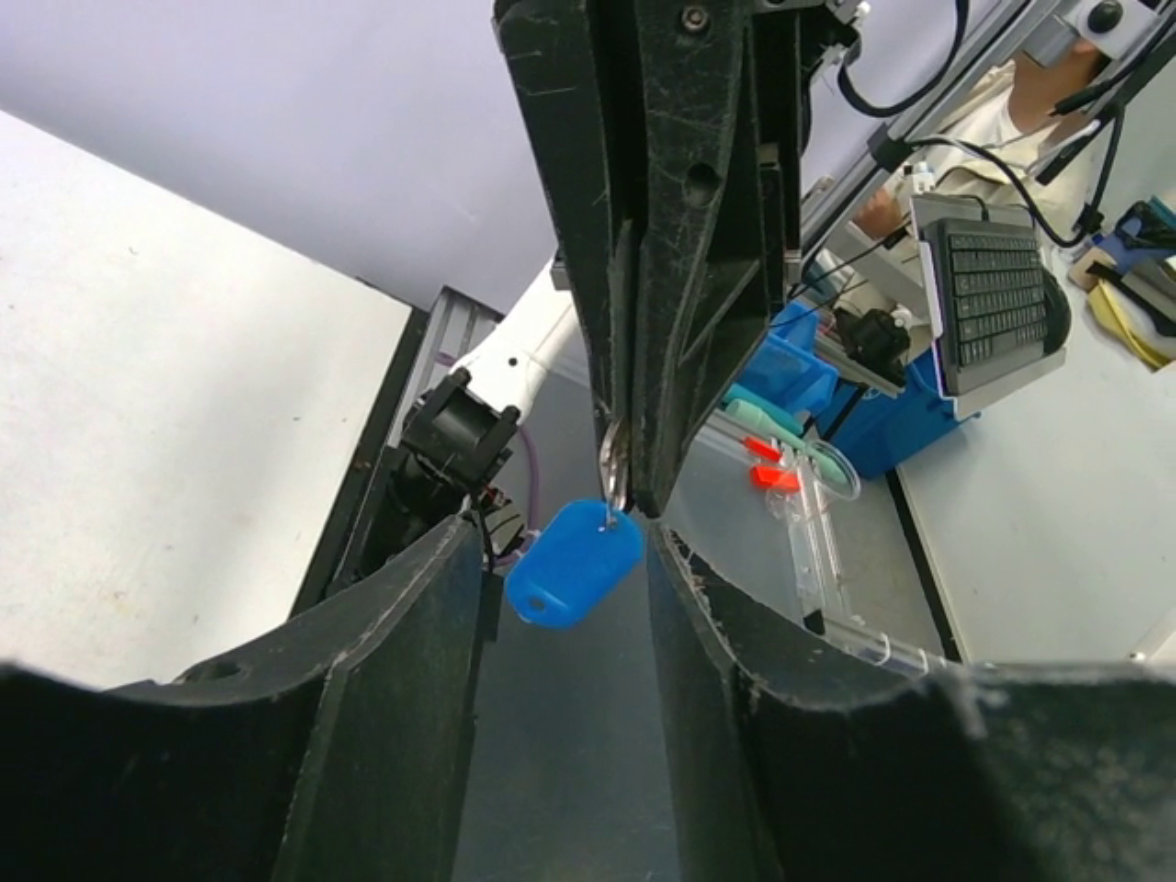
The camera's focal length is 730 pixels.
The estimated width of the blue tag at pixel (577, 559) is 21 mm.
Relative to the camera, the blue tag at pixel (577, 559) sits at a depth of 173 mm.
